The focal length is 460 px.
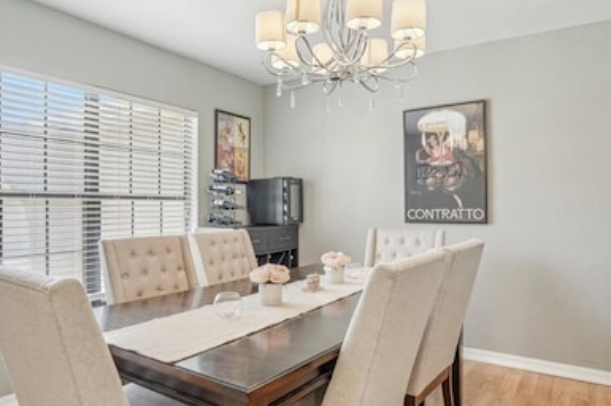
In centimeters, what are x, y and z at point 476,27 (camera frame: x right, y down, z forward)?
(119, -123, 329)

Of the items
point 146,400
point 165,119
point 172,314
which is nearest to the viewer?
point 146,400

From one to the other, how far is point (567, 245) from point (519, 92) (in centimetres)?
114

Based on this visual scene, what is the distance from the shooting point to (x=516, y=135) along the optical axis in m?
3.48

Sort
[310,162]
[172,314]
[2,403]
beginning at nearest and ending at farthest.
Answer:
1. [172,314]
2. [2,403]
3. [310,162]

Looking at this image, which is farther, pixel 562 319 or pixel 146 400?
pixel 562 319

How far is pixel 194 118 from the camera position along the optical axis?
154 inches

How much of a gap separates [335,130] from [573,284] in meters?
2.22

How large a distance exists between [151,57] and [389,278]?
2908 mm

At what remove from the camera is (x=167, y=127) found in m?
3.71

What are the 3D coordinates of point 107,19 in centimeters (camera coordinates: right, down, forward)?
(-135, -124, 298)

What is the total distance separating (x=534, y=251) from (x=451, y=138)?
103 cm

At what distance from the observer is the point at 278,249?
164 inches

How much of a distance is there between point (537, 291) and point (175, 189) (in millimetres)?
2893

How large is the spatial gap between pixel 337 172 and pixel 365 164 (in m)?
0.29

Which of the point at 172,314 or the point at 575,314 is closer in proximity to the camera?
the point at 172,314

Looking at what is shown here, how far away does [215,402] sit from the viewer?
1325 mm

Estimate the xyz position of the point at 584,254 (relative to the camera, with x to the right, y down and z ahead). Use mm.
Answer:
(1896, 352, 3263)

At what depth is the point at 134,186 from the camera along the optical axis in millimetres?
3429

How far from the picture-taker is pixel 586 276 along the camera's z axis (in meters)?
3.26

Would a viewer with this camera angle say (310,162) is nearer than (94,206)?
No

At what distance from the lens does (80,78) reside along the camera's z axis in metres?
2.97

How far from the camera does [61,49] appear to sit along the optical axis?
2.85 metres
